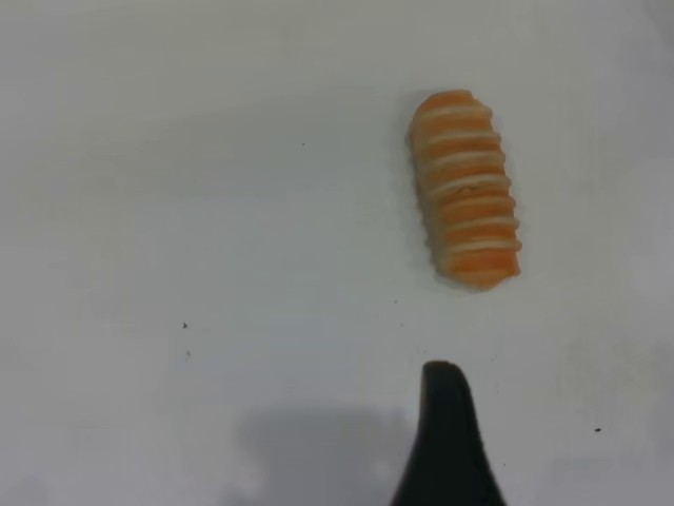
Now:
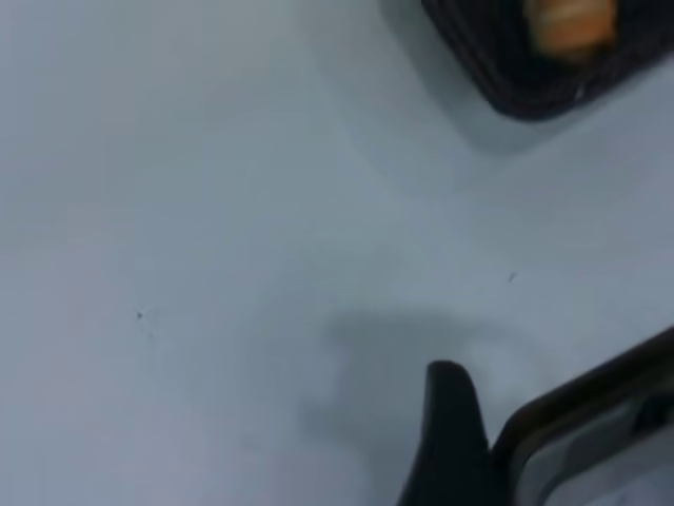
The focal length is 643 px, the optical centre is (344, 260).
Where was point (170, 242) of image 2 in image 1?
[248, 265]
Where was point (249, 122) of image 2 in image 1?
[374, 178]
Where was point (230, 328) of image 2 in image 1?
[275, 377]
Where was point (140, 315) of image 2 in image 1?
[187, 327]
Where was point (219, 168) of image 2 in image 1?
[328, 210]
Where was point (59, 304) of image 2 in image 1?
[107, 283]
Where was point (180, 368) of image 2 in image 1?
[206, 400]
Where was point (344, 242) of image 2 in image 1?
[429, 333]
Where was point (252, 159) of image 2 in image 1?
[364, 214]
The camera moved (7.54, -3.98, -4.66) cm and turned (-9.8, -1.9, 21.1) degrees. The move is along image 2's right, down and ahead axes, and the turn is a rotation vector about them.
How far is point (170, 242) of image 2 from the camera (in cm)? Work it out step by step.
In image 1: (248, 265)
Lens distortion: small
Corrected for the turn = (248, 265) rotated by (9.8, 1.9, -21.1) degrees = (257, 188)
Disparity in x = 257 − 170 = 87 px
Pixels from centre = 257 − 344 = -87 px
Depth = (focal length × move right − pixels from centre × move ahead) ÷ disparity = (643 × 7.54 − (-87) × (-4.66)) ÷ 87 = (4848.22 − 405.42) ÷ 87 = 4442.8 ÷ 87 = 51.1 cm
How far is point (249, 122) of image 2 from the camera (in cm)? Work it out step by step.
In image 1: (374, 178)
Lens distortion: small
Corrected for the turn = (374, 178) rotated by (9.8, 1.9, -21.1) degrees = (343, 55)
Disparity in x = 343 − 249 = 94 px
Pixels from centre = 343 − 344 = -1 px
Depth = (focal length × move right − pixels from centre × move ahead) ÷ disparity = (643 × 7.54 − (-1) × (-4.66)) ÷ 94 = (4848.22 − 4.66) ÷ 94 = 4843.56 ÷ 94 = 51.5 cm
